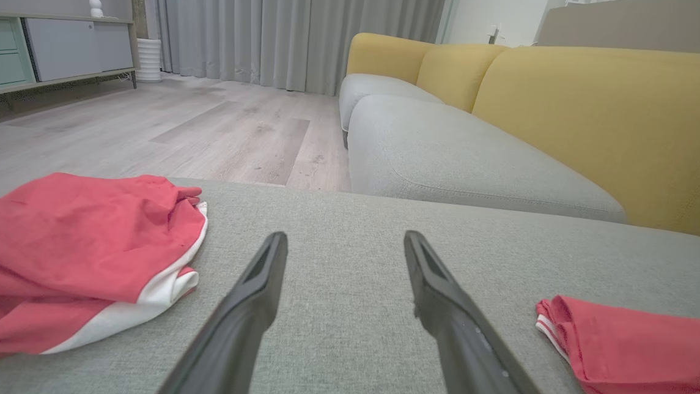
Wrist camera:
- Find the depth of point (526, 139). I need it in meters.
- 1.11 m
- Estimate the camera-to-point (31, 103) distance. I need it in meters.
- 1.73 m
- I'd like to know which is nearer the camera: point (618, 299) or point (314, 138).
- point (618, 299)
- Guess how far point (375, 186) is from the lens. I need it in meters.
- 0.68 m
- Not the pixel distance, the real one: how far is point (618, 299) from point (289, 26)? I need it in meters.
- 3.65 m
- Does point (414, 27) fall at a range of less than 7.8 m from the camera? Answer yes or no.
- yes
